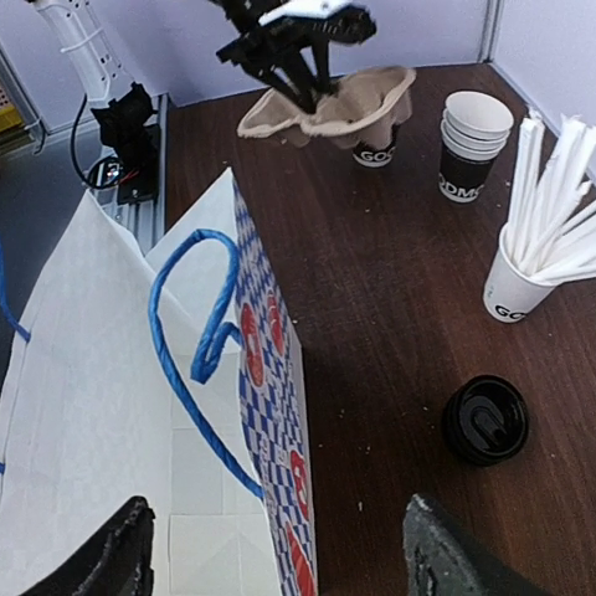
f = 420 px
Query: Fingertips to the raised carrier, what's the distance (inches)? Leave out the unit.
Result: 14.9
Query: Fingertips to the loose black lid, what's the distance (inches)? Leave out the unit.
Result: 14.4
